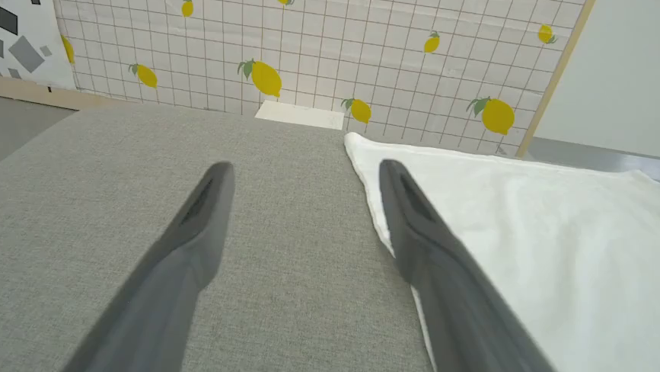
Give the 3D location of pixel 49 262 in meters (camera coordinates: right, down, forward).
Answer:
(-0.207, 0.058, 0.260)

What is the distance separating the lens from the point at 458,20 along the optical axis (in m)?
0.83

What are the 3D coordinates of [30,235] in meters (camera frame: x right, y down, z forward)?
(-0.238, 0.041, 0.276)

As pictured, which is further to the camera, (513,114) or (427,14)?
(513,114)

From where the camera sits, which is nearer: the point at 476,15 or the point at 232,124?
the point at 232,124

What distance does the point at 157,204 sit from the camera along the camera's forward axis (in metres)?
0.32

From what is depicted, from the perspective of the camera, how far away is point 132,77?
98.1cm

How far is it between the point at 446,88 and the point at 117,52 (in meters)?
0.87

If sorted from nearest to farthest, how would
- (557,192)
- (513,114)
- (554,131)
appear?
1. (557,192)
2. (513,114)
3. (554,131)

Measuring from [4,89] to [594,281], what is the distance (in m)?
1.48

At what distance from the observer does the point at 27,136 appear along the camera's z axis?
93.8 cm

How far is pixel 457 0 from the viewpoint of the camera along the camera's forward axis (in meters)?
0.80

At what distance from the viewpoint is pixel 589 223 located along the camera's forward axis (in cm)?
37.7

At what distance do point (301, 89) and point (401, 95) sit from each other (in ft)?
0.84

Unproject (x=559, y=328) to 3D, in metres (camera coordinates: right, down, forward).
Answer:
(0.156, 0.097, 0.277)

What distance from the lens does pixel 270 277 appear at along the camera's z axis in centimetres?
27.8

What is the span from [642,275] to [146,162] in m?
0.46

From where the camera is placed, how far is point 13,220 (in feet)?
0.94

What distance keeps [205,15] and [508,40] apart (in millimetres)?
716

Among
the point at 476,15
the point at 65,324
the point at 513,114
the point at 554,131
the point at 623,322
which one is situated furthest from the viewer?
the point at 554,131

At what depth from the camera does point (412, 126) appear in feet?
3.27

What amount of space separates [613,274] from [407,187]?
1.012 feet

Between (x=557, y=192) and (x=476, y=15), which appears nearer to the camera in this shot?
(x=557, y=192)
